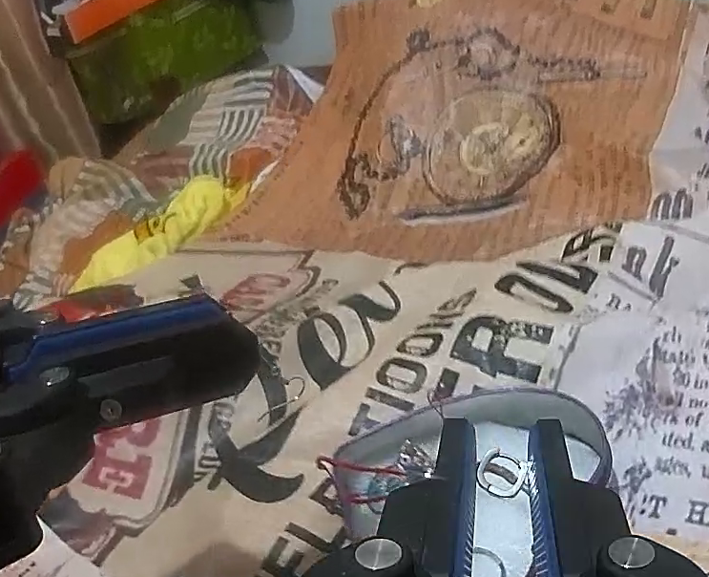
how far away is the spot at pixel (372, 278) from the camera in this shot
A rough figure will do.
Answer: Approx. 18 in
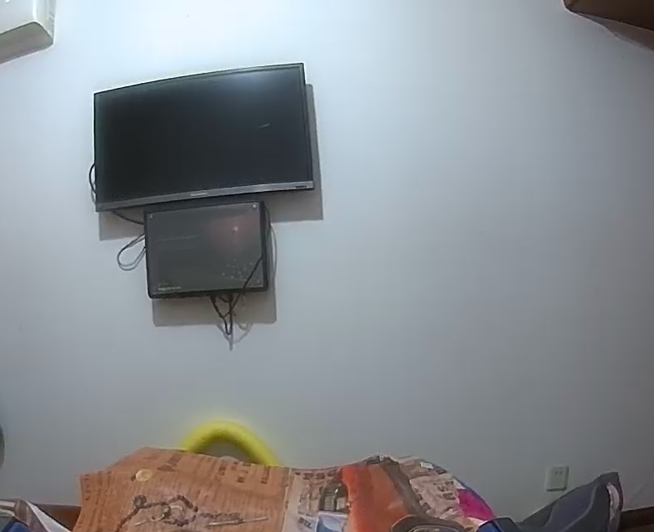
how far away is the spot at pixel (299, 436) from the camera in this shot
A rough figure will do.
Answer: Approx. 65 in
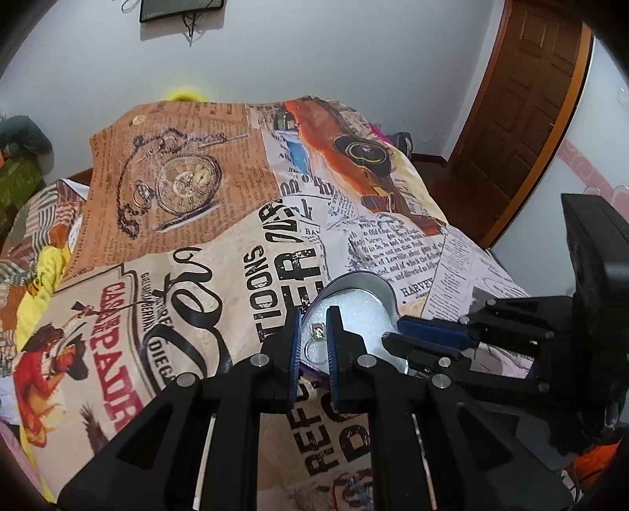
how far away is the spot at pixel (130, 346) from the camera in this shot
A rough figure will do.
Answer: Approx. 6 in
